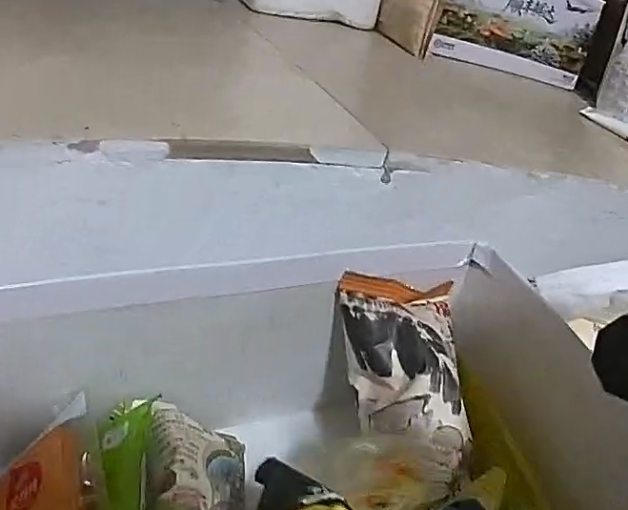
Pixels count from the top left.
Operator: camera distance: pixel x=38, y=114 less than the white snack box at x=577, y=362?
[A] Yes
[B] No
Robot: B
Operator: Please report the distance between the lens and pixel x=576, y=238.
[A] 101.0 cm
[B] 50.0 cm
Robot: B
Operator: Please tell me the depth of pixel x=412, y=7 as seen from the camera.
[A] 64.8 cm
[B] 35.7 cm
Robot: A
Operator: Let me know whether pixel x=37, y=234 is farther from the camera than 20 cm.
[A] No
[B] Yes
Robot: B
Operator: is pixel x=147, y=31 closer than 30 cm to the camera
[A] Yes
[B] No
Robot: B
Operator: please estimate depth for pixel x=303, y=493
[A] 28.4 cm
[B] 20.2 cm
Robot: B
